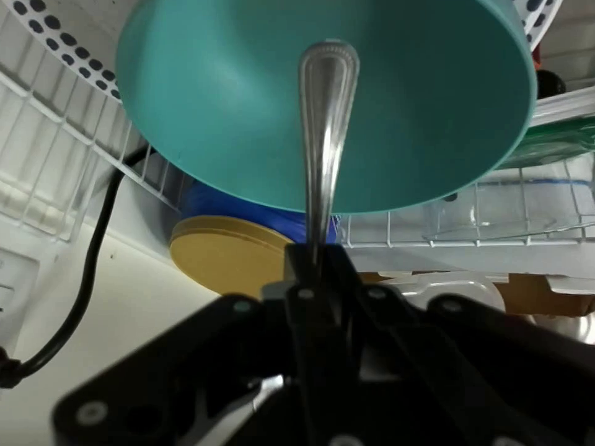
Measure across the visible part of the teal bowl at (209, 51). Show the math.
Real size ≈ 16.3 cm
Edges: (124, 106), (533, 106)
Size in pixels = 533 − 124 = 409 px
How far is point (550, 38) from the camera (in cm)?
34.2
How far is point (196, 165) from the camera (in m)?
0.256
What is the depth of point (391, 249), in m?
0.544
